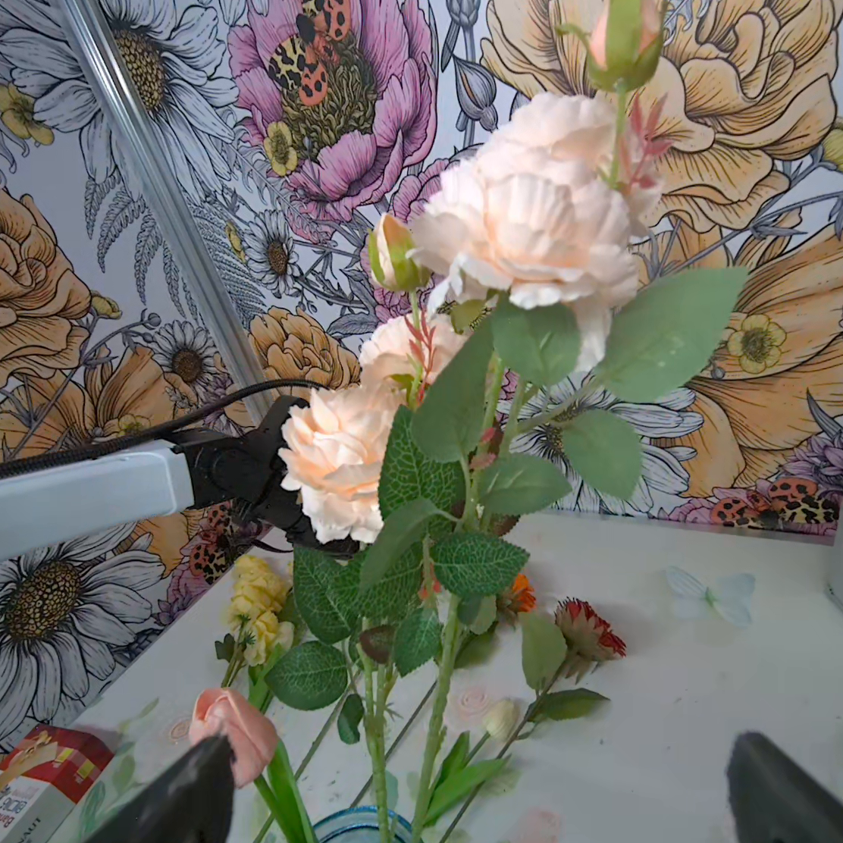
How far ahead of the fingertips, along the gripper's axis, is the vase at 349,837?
0.107 m.

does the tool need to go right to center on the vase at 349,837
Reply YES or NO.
NO.

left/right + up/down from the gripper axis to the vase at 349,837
Left: 0.075 m / down: 0.216 m.

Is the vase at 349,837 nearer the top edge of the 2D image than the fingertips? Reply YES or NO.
NO.

